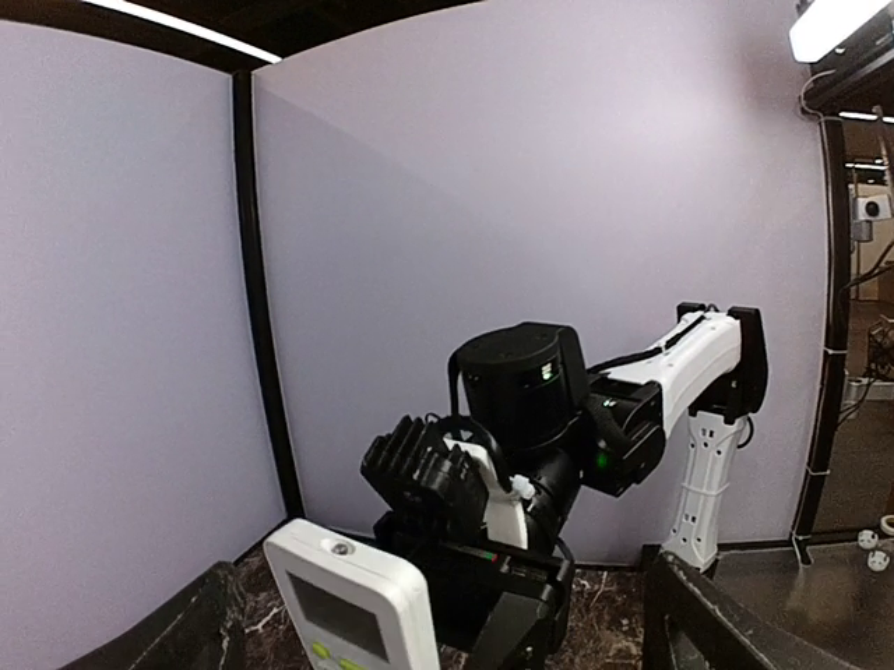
In the wrist camera image, the vertical offset of the white remote control from the gripper's pointing line is 30 millimeters down.
Along the tool axis, the white remote control sits beyond the tool tip by 18 millimeters.
The side offset from the fingertips to the white remote control works out to 25 millimeters left.
